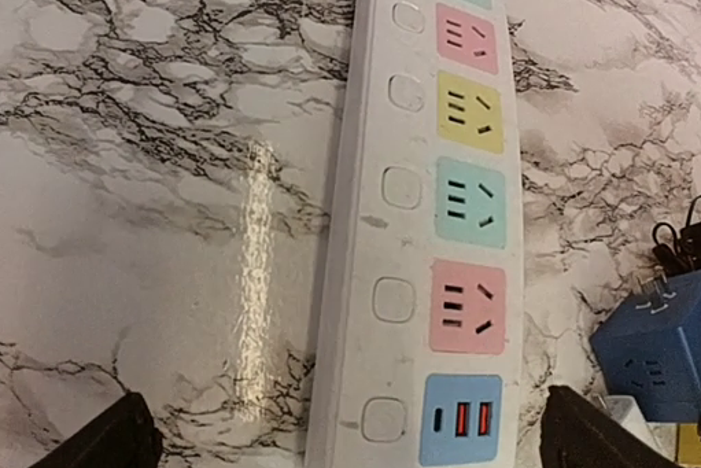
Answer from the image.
To help someone find the power strip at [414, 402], should I tell them to look left of the blue cube at [668, 352] in the image?

yes

Shifting the gripper to the camera's left: is that moving closer to the blue cube at [668, 352]?

no

